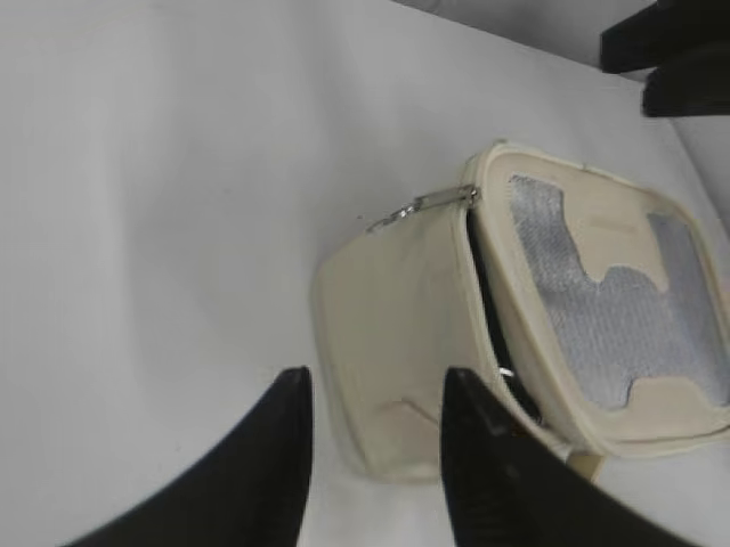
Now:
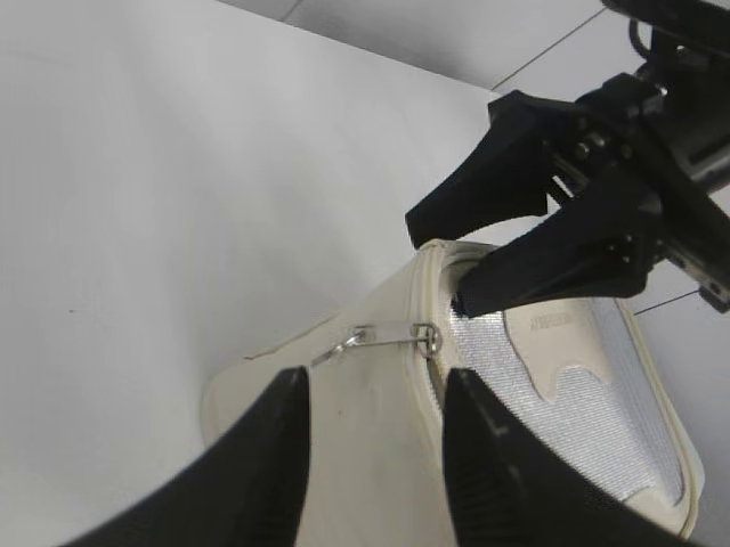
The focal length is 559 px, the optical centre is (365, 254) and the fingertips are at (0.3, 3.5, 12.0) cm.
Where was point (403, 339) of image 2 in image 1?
[451, 198]
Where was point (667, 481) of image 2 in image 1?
[718, 387]
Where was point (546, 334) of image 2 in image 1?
[604, 232]
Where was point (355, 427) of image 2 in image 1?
[409, 276]
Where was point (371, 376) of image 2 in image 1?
[425, 234]
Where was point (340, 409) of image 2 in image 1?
[397, 264]
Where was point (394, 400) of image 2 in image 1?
[439, 249]
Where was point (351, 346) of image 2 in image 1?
[412, 211]
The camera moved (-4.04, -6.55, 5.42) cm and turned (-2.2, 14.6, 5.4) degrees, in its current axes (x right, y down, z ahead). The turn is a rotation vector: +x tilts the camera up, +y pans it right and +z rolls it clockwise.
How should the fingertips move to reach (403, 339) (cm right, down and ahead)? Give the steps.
In image 1: (451, 198)
Lens distortion: small
With the camera's turn undone = (451, 198) rotated by (2.2, -14.6, -5.4) degrees = (301, 175)
Shift in y = 175 - 339 = -164 px
Pixels from centre = 175 - 254 = -79 px
Depth = (focal length * move down - pixels from centre * move ahead) / shift = (559 * (-6.55) - (-79) * 5.42) / (-164) = (-3661.45 - (-428.18)) / (-164) = -3233.27 / (-164) = 19.7 cm
Right of the camera = (x - centre x) * depth / focal length = (403 - 365) * 19.7 / 559 = 1.3 cm
Down from the camera = (y - centre y) * depth / focal length = (339 - 254) * 19.7 / 559 = 3.0 cm
Offset = (right, down, depth) - fingertips = (1.3, 3.0, 19.7) - (0.3, 3.5, 12.0) = (1.0, -0.5, 7.7) cm
Is that point where the fingertips would close? no
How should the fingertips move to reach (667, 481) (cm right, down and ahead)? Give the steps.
In image 1: (718, 387)
Lens distortion: small
With the camera's turn undone = (718, 387) rotated by (2.2, -14.6, -5.4) degrees = (550, 327)
Shift in y = 327 - 481 = -154 px
Pixels from centre = 327 - 254 = 73 px
Depth = (focal length * move down - pixels from centre * move ahead) / shift = (559 * (-6.55) - 73 * 5.42) / (-154) = (-3661.45 - 395.66) / (-154) = -4057.11 / (-154) = 26.3 cm
Right of the camera: about 14.0 cm
Down from the camera: about 10.6 cm
Offset = (right, down, depth) - fingertips = (14.0, 10.6, 26.3) - (0.3, 3.5, 12.0) = (13.7, 7.1, 14.3) cm
Is that point where the fingertips would close? no
